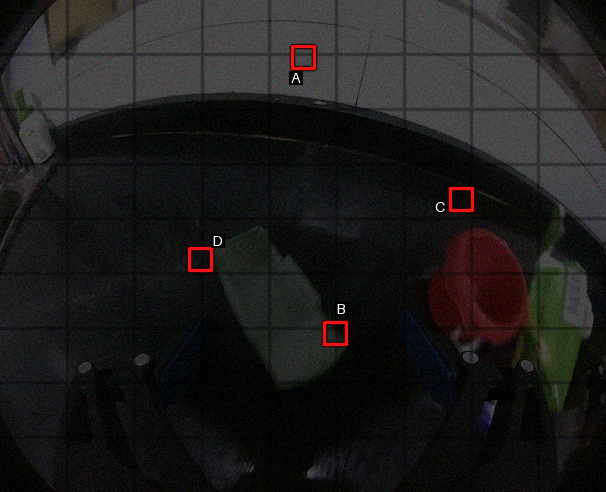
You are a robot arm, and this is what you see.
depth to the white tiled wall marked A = 14.6 cm
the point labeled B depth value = 9.2 cm
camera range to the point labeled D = 13.4 cm
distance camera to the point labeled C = 18.5 cm
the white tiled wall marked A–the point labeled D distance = 17.7 cm
